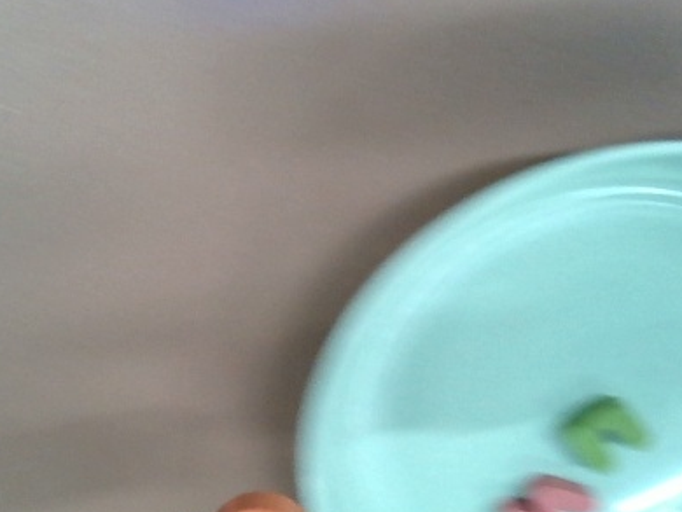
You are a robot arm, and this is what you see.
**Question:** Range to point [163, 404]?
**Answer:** about 22.6 cm

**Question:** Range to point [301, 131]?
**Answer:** about 20.1 cm

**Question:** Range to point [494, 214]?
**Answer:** about 19.4 cm

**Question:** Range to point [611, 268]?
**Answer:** about 21.6 cm

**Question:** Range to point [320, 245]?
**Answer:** about 21.2 cm

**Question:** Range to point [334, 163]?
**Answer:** about 20.4 cm

